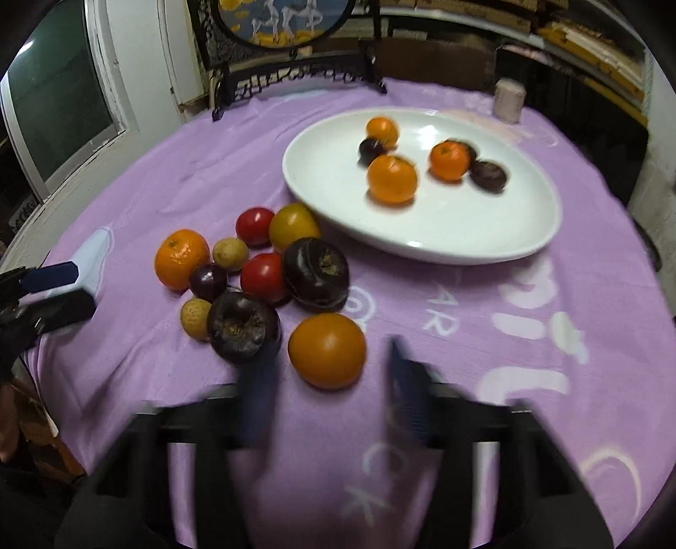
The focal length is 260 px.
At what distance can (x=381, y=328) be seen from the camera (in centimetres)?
14.2

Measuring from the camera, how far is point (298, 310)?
15.4 centimetres

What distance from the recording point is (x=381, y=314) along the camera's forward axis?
0.485 ft

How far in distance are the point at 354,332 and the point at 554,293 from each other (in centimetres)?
15.3

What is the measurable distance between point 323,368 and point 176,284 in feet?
0.390

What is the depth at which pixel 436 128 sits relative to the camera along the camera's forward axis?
27.0 centimetres

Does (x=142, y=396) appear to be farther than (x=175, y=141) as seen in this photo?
No

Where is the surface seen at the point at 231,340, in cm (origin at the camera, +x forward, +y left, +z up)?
(12.3, 5.3, -3.3)

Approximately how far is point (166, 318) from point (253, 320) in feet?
0.266

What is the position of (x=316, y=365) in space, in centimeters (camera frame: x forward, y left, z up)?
(10.8, 0.8, -3.9)

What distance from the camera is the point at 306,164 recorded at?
223 mm

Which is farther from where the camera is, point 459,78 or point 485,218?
point 459,78

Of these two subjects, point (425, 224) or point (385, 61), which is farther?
point (385, 61)

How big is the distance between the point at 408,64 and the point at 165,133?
50.28 inches

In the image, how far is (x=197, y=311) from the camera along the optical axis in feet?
0.438

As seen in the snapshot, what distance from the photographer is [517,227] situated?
6.74 inches

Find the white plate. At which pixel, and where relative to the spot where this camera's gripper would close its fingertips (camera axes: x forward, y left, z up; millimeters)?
(320,186), offset (83, 13, 113)

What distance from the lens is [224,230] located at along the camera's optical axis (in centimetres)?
20.0
